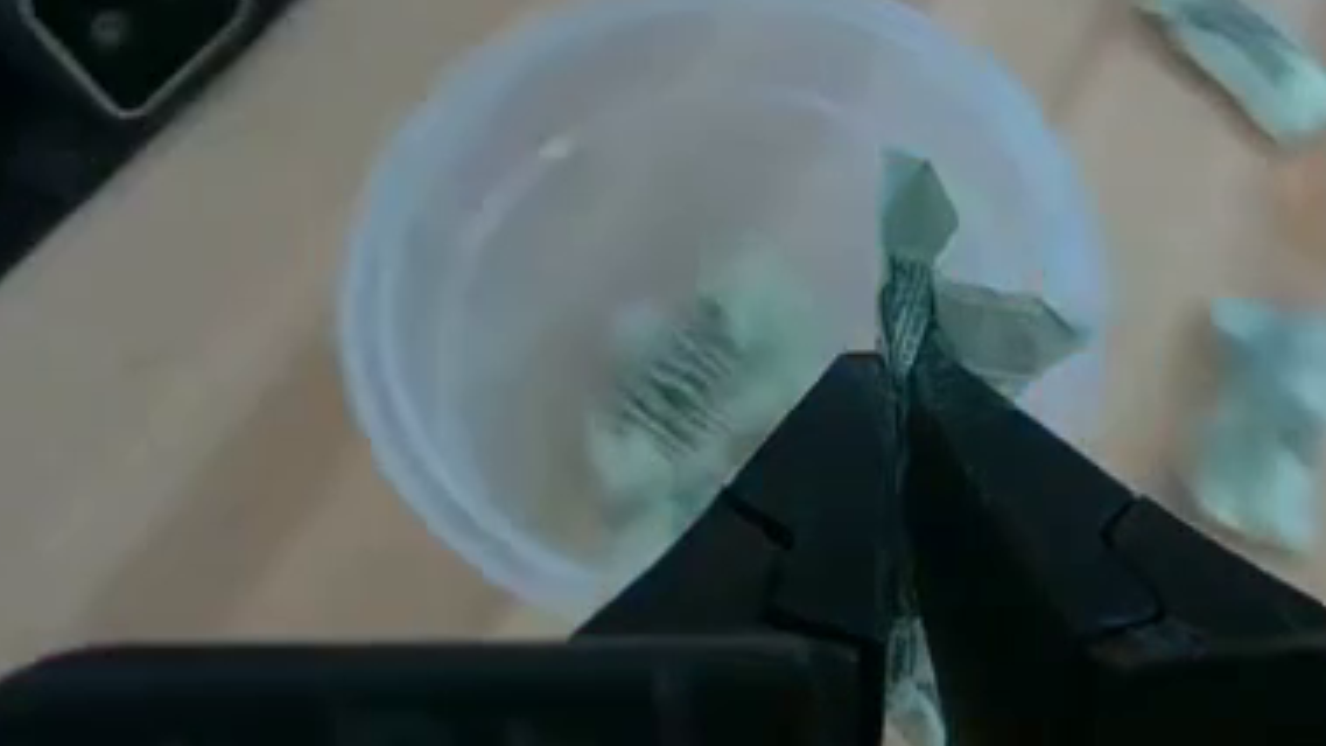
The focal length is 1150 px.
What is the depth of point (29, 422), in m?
0.233
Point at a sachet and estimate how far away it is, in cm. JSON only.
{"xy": [921, 271], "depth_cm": 10.9}
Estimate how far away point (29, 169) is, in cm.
26.2
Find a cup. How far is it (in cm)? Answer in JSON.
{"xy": [456, 355], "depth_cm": 18.2}
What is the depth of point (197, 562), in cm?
22.0
